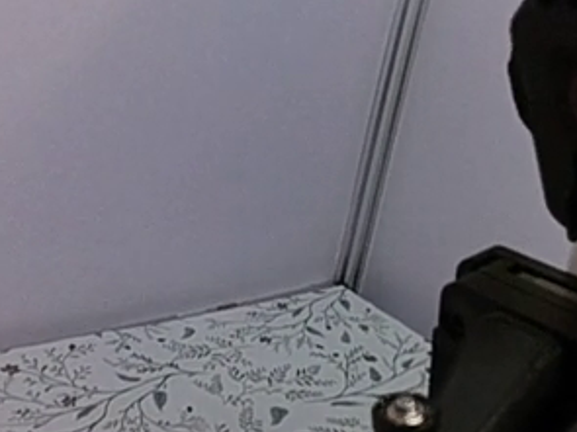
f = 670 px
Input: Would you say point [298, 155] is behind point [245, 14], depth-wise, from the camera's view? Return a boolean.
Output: true
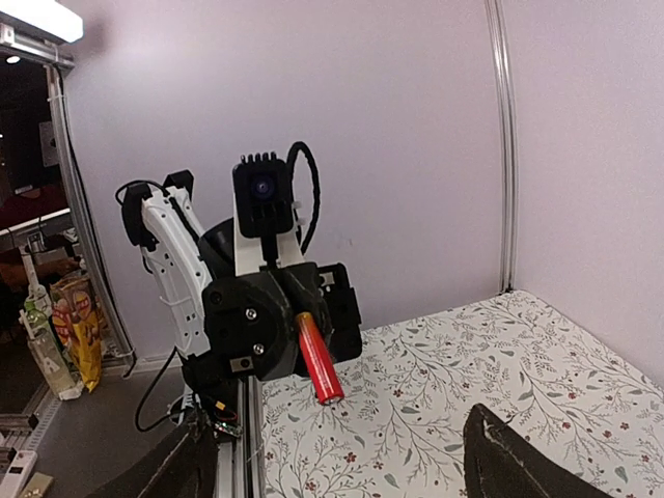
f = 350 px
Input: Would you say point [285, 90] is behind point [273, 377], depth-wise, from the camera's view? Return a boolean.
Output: true
